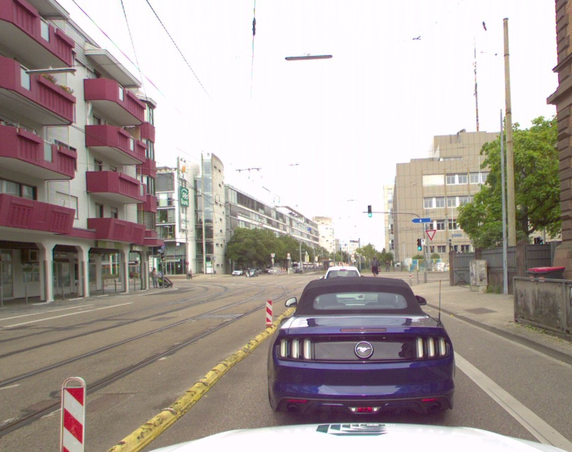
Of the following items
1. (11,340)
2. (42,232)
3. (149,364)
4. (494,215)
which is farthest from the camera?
(494,215)

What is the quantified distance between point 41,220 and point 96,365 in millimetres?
16530

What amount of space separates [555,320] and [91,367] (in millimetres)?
7967

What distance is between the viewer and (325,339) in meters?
3.82

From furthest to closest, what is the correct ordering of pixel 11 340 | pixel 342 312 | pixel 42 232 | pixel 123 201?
pixel 123 201 > pixel 42 232 > pixel 11 340 > pixel 342 312

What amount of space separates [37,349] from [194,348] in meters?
3.38

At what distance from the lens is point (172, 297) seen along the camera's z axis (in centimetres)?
2393

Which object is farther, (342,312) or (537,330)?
(537,330)

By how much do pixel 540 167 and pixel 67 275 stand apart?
31.3m

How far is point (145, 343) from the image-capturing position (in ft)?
29.3

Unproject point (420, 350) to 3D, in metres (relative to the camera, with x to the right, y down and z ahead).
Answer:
(1.22, 1.10, 3.55)

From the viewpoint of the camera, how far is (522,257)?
44.8 ft

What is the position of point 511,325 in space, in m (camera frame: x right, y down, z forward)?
(4.93, 2.12, 8.38)

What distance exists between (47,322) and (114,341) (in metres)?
6.31

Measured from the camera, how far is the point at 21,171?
2183cm

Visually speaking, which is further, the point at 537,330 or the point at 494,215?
the point at 494,215

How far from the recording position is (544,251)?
13.5 meters

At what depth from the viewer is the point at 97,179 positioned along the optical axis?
2739 centimetres

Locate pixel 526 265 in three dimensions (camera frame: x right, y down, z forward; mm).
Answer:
(8421, 1345, 13564)

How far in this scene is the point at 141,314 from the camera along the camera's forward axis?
50.5 feet

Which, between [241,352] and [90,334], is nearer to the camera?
[241,352]

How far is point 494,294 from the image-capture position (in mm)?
15067

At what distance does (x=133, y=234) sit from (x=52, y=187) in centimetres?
647
